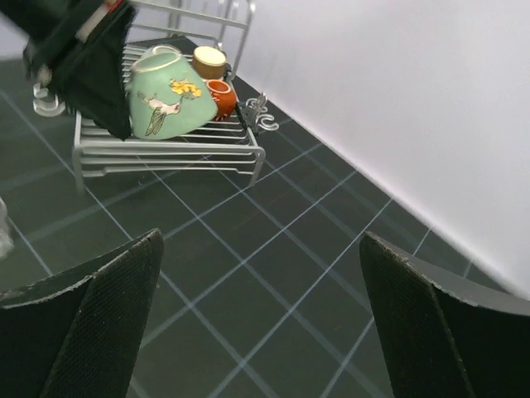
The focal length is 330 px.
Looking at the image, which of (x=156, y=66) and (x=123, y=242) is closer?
(x=156, y=66)

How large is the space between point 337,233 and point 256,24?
0.555 metres

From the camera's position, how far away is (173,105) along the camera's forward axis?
31.1 centimetres

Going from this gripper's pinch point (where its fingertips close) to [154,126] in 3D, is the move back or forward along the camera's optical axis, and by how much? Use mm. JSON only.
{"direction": "forward", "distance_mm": 162}

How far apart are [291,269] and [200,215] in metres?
0.177

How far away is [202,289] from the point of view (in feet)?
1.533

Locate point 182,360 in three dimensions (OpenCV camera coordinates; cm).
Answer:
(-10.4, 20.1, 40.0)

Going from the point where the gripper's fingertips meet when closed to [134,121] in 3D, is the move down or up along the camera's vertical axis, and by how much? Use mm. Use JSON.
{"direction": "up", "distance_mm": 94}

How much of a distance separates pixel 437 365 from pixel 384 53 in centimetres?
68.4

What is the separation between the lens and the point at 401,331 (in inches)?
4.14

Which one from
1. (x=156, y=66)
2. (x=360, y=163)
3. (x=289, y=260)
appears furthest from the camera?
(x=360, y=163)

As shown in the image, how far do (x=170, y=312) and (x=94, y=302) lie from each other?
1.225 ft

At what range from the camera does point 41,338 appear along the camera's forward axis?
0.069 m

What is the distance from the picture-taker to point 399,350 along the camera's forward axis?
10.7cm

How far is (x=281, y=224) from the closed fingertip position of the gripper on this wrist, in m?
0.444

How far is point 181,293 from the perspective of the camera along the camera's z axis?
1.487 ft

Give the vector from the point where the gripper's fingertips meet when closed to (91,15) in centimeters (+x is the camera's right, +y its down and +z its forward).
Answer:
(-12.7, -15.3, 8.8)

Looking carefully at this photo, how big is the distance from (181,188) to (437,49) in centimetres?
53.0

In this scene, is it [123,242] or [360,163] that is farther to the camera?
[360,163]

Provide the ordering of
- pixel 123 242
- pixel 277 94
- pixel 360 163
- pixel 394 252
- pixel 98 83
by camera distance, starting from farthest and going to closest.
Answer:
1. pixel 277 94
2. pixel 360 163
3. pixel 123 242
4. pixel 98 83
5. pixel 394 252

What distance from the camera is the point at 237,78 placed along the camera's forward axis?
882mm

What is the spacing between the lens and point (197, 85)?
0.324 m

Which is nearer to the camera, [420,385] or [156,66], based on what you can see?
[420,385]

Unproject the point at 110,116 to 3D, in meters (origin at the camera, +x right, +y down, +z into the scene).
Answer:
(-0.146, -0.077, 0.301)

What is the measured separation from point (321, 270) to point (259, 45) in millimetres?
591

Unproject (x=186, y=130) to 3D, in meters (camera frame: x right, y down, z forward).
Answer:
(-0.079, -0.067, 0.321)

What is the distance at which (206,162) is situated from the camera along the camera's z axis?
599mm
